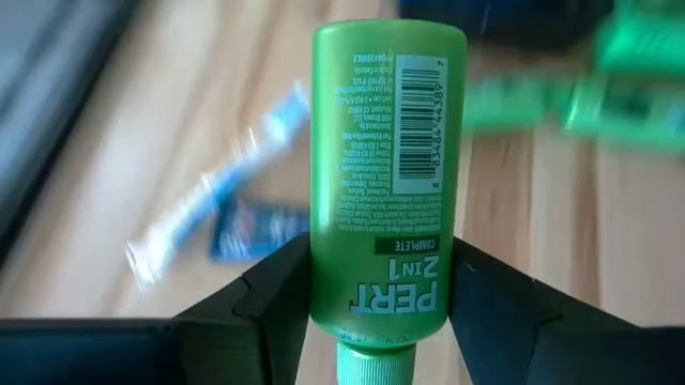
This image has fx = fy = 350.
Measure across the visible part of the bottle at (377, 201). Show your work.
Physical span ≈ 3.6 cm
Edges: (311, 200), (454, 203)
Span in the image = √((454 - 311)² + (203 - 200)²) = 143 px
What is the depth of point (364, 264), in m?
0.083
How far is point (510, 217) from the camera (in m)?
0.235
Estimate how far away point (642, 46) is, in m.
0.235
